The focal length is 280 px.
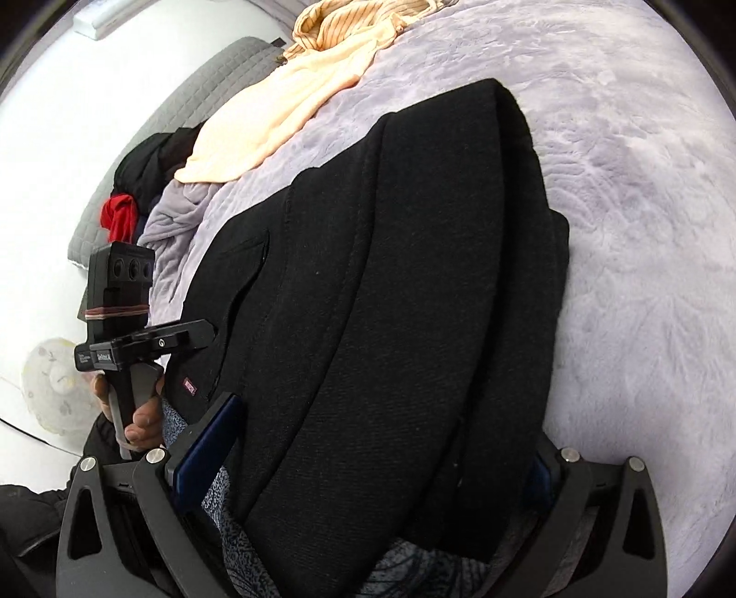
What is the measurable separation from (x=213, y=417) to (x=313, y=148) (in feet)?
1.12

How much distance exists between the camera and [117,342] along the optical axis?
13.6 centimetres

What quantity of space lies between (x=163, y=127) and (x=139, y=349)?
4.617 feet

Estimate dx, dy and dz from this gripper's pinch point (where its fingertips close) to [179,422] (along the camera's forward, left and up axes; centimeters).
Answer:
(2.0, 12.0, -3.4)

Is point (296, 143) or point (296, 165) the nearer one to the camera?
point (296, 165)

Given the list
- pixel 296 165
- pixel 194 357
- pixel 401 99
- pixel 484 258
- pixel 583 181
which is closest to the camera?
pixel 484 258

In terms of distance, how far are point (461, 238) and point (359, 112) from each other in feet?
1.03

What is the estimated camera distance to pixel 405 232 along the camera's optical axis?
0.07 meters

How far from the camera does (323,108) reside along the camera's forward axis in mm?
374

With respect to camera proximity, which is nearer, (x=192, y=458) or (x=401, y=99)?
(x=192, y=458)

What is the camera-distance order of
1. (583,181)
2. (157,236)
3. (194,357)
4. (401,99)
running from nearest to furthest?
(583,181) < (194,357) < (401,99) < (157,236)

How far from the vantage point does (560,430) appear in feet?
0.22

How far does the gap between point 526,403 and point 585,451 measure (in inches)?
1.40

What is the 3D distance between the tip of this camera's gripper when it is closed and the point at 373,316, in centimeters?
6.4

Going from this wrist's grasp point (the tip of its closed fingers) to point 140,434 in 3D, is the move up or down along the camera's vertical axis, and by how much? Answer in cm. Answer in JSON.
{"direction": "down", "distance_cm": 8.0}

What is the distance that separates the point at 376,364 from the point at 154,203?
95.9cm

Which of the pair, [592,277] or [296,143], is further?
[296,143]

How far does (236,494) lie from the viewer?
3.37 inches

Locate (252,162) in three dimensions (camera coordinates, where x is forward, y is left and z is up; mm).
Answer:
(508, 228, 324)

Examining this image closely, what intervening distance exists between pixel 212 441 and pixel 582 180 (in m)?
0.18

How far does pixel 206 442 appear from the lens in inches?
2.93

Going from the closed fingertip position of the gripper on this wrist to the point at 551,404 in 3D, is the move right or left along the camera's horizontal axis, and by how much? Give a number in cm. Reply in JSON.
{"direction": "right", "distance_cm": 6.1}

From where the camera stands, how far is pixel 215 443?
0.08 meters

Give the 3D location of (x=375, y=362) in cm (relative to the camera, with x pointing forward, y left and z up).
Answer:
(7.3, -0.4, -1.2)

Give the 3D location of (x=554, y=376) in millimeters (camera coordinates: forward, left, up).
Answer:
(76, -64, -20)

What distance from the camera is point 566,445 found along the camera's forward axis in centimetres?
6.4

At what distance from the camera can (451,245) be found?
0.217ft
